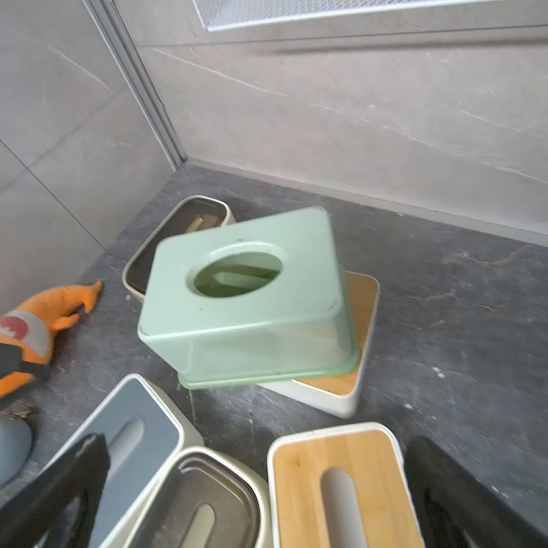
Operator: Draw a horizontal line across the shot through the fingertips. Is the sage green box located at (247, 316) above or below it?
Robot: above
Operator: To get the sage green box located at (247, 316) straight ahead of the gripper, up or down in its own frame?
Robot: down
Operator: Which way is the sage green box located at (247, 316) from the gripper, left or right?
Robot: left
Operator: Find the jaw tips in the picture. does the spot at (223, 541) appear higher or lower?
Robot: lower
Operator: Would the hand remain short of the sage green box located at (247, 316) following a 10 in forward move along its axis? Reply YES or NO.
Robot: NO
